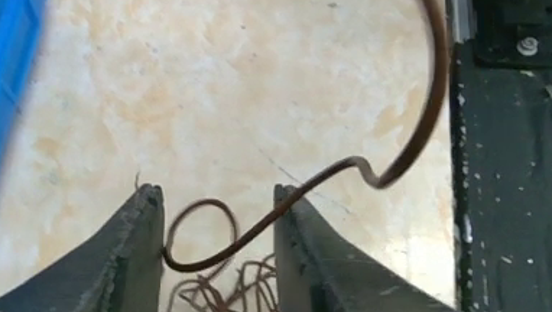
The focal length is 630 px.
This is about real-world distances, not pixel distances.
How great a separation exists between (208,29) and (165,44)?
3.5cm

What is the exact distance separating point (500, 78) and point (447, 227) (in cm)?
12.1

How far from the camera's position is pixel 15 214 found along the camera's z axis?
0.404 meters

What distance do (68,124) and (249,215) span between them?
0.479 feet

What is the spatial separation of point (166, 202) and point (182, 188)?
0.047ft

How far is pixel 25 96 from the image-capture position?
0.444 m

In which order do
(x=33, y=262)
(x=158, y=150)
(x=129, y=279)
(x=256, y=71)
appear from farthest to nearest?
(x=256, y=71) > (x=158, y=150) > (x=33, y=262) > (x=129, y=279)

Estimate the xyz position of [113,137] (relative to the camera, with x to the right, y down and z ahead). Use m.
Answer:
(-0.115, -0.013, 0.431)

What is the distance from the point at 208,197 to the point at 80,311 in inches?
13.33

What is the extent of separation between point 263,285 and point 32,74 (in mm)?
233

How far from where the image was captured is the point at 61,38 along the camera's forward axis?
0.467 m

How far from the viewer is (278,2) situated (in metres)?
0.486

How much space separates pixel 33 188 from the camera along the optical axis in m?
0.413

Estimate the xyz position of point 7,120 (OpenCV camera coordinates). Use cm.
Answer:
(-18.1, -2.4, 40.5)

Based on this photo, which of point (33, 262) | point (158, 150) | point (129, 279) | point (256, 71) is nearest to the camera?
point (129, 279)

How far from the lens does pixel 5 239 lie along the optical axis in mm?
396

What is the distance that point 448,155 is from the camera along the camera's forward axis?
0.431m

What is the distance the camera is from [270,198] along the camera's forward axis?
0.415 meters

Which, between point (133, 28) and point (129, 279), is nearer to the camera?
point (129, 279)

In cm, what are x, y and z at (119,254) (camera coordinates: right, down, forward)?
(-2.5, 1.6, 9.7)

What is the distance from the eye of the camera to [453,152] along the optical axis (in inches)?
17.07

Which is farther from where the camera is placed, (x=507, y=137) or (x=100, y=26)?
(x=100, y=26)

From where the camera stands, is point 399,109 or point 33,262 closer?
point 33,262
